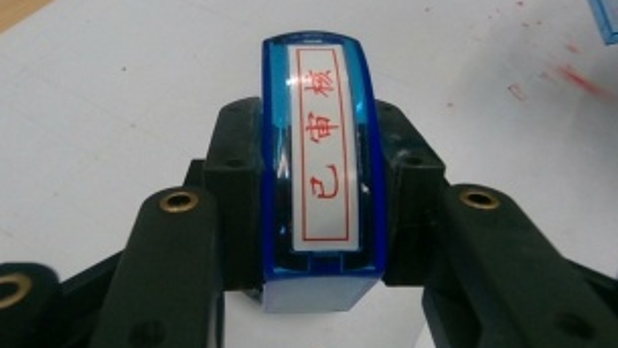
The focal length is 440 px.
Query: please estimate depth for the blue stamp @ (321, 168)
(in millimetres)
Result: That's 89 millimetres.
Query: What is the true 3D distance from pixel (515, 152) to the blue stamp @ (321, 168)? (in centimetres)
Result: Best guess: 20.5 centimetres.
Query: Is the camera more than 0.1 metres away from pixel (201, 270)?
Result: no
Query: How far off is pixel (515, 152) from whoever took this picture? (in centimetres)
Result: Somewhere near 25.8 centimetres.
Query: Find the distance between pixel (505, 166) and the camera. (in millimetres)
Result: It's about 252 millimetres away.
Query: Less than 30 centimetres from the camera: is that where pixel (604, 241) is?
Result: yes
